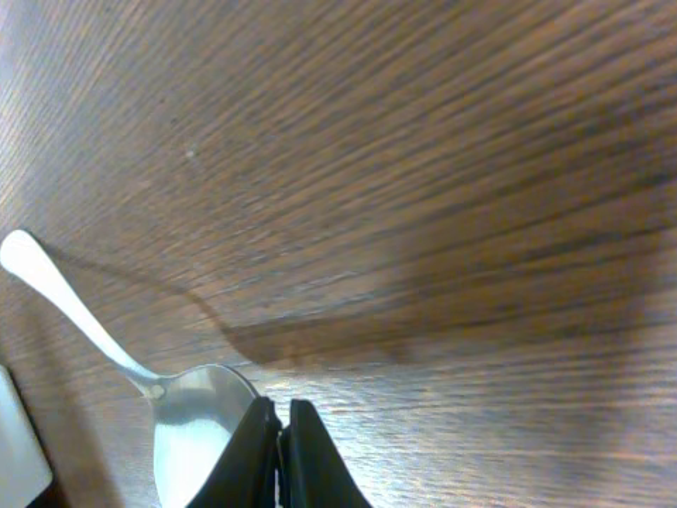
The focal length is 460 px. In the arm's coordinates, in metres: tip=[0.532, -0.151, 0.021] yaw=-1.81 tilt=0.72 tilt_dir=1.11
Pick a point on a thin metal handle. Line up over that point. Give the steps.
Thin metal handle: pixel (24, 260)
Going straight down, the gripper lands at: (336, 378)
Offset right in the picture ≈ -0.174 m
Offset up in the picture ≈ -0.004 m
Picture right, in the arm's axes = (cos(yaw), sin(yaw)) = (cos(-1.81), sin(-1.81)) = (-0.237, -0.972)
Picture up, in the arm's axes = (-sin(yaw), cos(yaw)) = (0.972, -0.237)
Move = offset right × picture right + offset up × picture up = -0.174 × (-0.237, -0.972) + (-0.004) × (0.972, -0.237) = (0.037, 0.170) m
Target = tip + move = (0.532, -0.151) + (0.037, 0.170) = (0.569, 0.019) m
Length of the move = √(0.037² + 0.170²) = 0.174 m
Lined up before moving (within 0.02 m)? 0.174 ≥ 0.02, so no
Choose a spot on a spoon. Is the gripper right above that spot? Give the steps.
Spoon: pixel (200, 400)
Going straight down, the gripper lands at: (336, 378)
Offset right in the picture ≈ -0.051 m
Offset up in the picture ≈ -0.028 m
Picture right, in the arm's axes = (cos(yaw), sin(yaw)) = (cos(-1.81), sin(-1.81)) = (-0.237, -0.972)
Picture up, in the arm's axes = (-sin(yaw), cos(yaw)) = (0.972, -0.237)
Move = offset right × picture right + offset up × picture up = -0.051 × (-0.237, -0.972) + (-0.028) × (0.972, -0.237) = (-0.015, 0.056) m
Target = tip + move = (0.532, -0.151) + (-0.015, 0.056) = (0.517, -0.095) m
Length of the move = √((-0.015)² + 0.056²) = 0.058 m
Lined up (within 0.02 m)? 0.058 ≥ 0.02, so no
